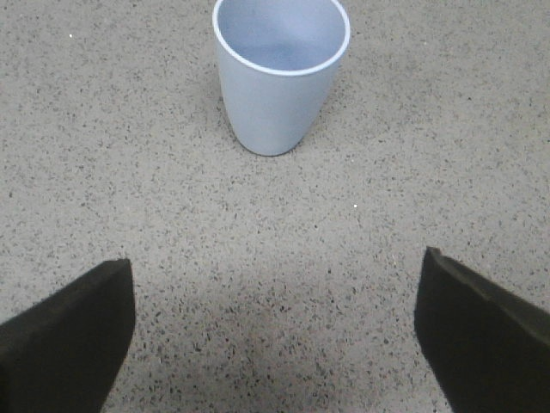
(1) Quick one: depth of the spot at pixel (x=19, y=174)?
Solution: The camera is 30.0 centimeters from the spot at pixel (x=19, y=174).
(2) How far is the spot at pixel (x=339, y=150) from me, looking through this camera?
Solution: Looks like 33.6 centimeters.
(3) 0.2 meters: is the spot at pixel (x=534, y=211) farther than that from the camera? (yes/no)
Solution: yes
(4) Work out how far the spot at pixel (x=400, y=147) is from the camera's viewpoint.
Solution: Maybe 34.2 centimeters.
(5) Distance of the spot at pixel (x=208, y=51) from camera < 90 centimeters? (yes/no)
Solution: yes
